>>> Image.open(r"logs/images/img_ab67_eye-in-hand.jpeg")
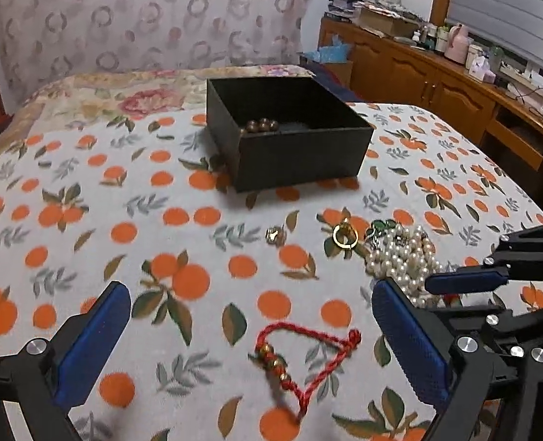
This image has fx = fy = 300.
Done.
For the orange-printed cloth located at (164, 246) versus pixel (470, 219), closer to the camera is the orange-printed cloth located at (164, 246).
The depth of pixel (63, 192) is 22.3 centimetres.
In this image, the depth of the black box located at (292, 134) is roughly 22.7 centimetres.
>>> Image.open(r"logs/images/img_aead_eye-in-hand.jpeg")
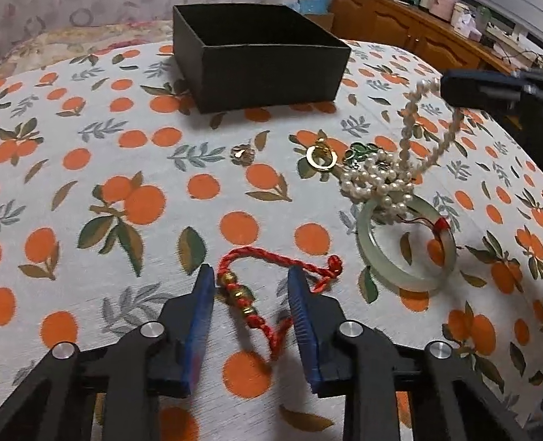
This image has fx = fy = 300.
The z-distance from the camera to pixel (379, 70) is 34.1 centimetres.
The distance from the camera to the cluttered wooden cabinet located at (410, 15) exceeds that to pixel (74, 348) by 112.1 centimetres.
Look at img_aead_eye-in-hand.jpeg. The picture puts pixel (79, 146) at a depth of 17.5 centimetres.
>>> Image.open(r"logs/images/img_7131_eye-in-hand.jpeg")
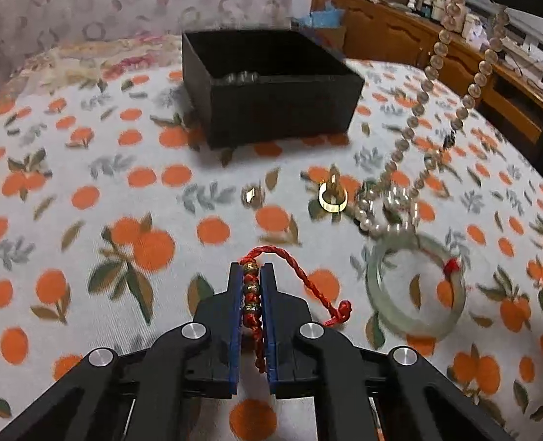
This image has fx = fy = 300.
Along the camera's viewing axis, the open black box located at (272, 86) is 19.2 centimetres out.
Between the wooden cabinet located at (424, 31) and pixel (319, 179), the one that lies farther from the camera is the wooden cabinet located at (424, 31).
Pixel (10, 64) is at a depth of 123.3 centimetres.
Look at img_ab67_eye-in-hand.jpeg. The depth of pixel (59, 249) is 18.2 centimetres.
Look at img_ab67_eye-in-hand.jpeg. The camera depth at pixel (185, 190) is 24.7 centimetres.
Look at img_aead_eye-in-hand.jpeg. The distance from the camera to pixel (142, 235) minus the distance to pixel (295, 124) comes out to -8.0 centimetres.
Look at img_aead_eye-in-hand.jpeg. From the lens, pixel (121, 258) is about 13.6 centimetres away.
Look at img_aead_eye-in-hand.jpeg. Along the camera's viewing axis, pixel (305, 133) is 22.2 centimetres out.
